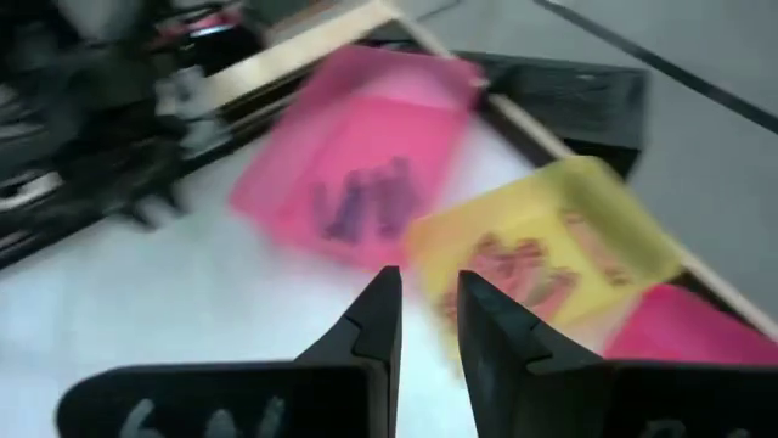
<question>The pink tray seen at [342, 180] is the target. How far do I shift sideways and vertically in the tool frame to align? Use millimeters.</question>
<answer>left: 70 mm, down: 62 mm</answer>
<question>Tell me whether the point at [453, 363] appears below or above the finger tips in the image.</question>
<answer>below</answer>
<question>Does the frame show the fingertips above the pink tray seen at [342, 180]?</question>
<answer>no</answer>
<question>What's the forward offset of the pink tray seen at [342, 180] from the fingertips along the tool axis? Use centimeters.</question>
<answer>35 cm</answer>
